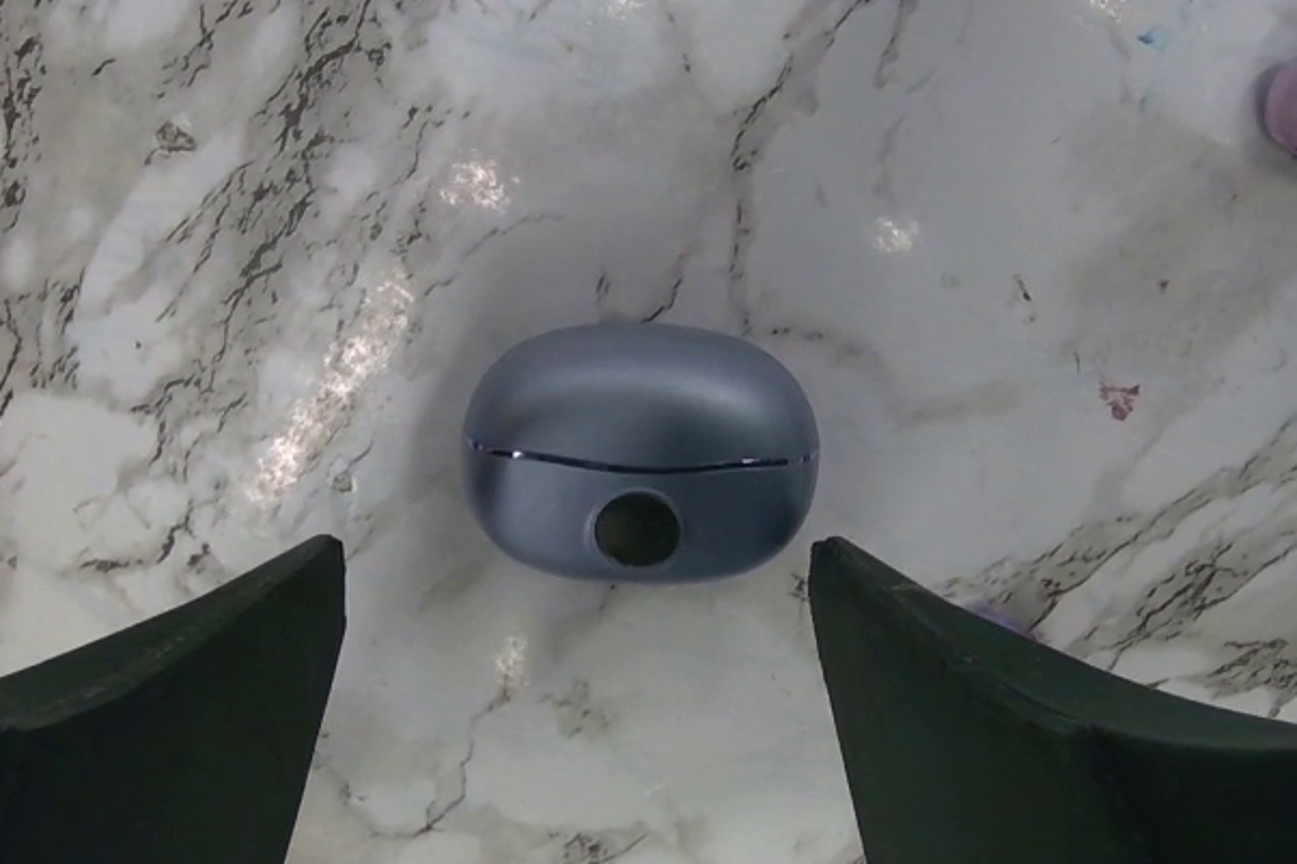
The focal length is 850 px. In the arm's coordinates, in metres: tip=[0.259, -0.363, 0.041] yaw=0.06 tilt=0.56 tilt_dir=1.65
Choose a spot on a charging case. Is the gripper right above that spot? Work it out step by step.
Charging case: pixel (634, 449)
Spot straight below the gripper: (577, 558)
Error right in the image ≈ 0.009 m
Error up in the image ≈ 0.021 m
Image right, in the arm's axes = (cos(yaw), sin(yaw)) = (cos(0.06), sin(0.06)) = (0.998, 0.060)
Image up, in the arm's axes = (-sin(yaw), cos(yaw)) = (-0.060, 0.998)
Move = error right × image right + error up × image up = 0.009 × (0.998, 0.060) + 0.021 × (-0.060, 0.998) = (0.008, 0.021) m
Target = tip + move = (0.259, -0.363) + (0.008, 0.021) = (0.267, -0.342) m
Length of the move = √(0.008² + 0.021²) = 0.022 m
Lined up (within 0.02 m)? 0.022 ≥ 0.02, so no
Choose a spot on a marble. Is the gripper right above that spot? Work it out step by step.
Marble: pixel (179, 184)
Spot straight below the gripper: (577, 558)
Error right in the image ≈ -0.072 m
Error up in the image ≈ 0.063 m
Image right, in the arm's axes = (cos(yaw), sin(yaw)) = (cos(0.06), sin(0.06)) = (0.998, 0.060)
Image up, in the arm's axes = (-sin(yaw), cos(yaw)) = (-0.060, 0.998)
Move = error right × image right + error up × image up = -0.072 × (0.998, 0.060) + 0.063 × (-0.060, 0.998) = (-0.076, 0.059) m
Target = tip + move = (0.259, -0.363) + (-0.076, 0.059) = (0.183, -0.304) m
Length of the move = √((-0.076)² + 0.059²) = 0.096 m
Lined up (within 0.02 m)? 0.096 ≥ 0.02, so no
